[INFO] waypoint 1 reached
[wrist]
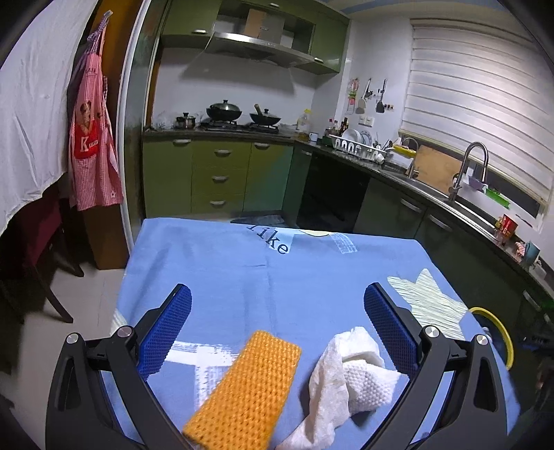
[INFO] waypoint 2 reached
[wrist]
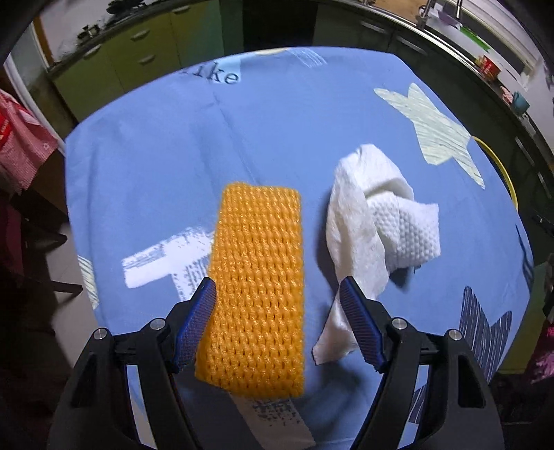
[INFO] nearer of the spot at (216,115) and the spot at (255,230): The spot at (255,230)
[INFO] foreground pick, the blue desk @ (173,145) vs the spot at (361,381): The spot at (361,381)
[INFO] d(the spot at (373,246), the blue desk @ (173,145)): 0.20 meters
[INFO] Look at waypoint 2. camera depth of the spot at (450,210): 0.18 meters
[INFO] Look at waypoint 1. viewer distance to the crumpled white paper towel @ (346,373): 0.16 meters
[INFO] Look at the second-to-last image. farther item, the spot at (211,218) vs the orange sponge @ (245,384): The spot at (211,218)
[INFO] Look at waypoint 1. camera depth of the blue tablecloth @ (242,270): 0.32 meters
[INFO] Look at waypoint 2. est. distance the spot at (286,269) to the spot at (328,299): 0.05 meters
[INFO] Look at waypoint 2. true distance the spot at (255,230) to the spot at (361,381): 0.14 meters
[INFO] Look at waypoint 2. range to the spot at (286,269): 0.12 meters
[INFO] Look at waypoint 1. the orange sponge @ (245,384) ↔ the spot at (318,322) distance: 0.14 meters
